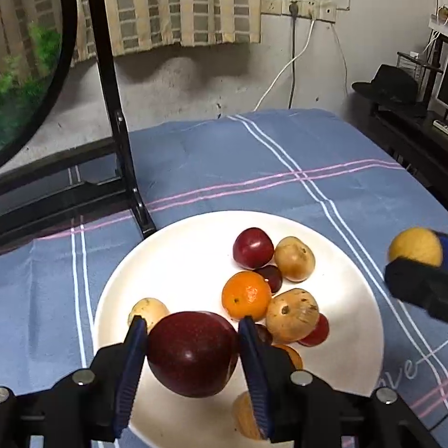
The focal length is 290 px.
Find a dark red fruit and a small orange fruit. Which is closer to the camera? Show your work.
Dark red fruit: pixel (253, 247), depth: about 27.6 cm
Small orange fruit: pixel (245, 294), depth: about 23.9 cm
Compare the depths: 23.9 < 27.6
Closer to the camera: small orange fruit
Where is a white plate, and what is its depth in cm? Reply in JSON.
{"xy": [184, 265], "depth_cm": 30.0}
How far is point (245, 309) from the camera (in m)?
0.238
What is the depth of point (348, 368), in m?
0.213
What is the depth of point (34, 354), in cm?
24.5
